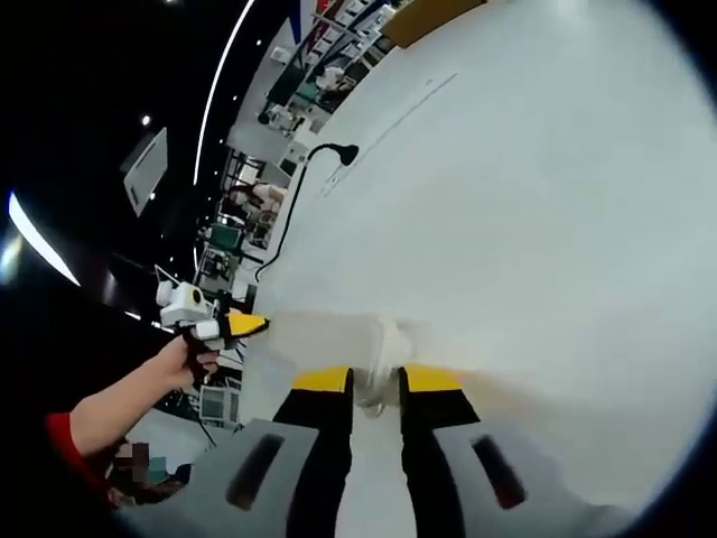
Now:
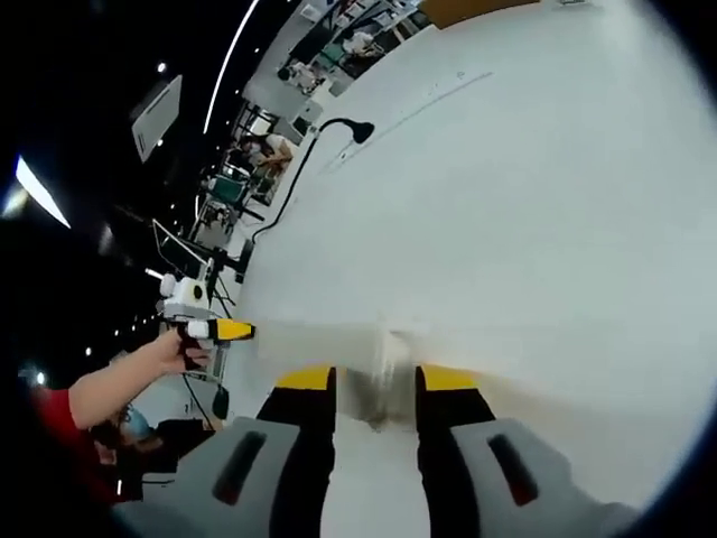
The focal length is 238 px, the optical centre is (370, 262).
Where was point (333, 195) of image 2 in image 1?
[327, 219]
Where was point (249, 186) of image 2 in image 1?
[245, 232]
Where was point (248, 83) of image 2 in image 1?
[230, 131]
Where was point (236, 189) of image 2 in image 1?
[233, 235]
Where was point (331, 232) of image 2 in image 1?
[329, 253]
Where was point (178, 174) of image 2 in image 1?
[174, 227]
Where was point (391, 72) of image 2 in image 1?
[365, 96]
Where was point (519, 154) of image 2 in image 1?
[492, 134]
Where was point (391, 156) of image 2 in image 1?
[376, 170]
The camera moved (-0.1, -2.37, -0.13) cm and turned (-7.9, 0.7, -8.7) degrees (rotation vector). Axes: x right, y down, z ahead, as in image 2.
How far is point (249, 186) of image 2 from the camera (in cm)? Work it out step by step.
Same point in image 1: (245, 232)
Lens distortion: too large to triangulate
Estimated depth ≈ 173.6 cm
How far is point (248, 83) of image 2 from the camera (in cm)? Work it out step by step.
Same point in image 1: (230, 131)
Lens distortion: too large to triangulate
Estimated depth ≈ 383.2 cm
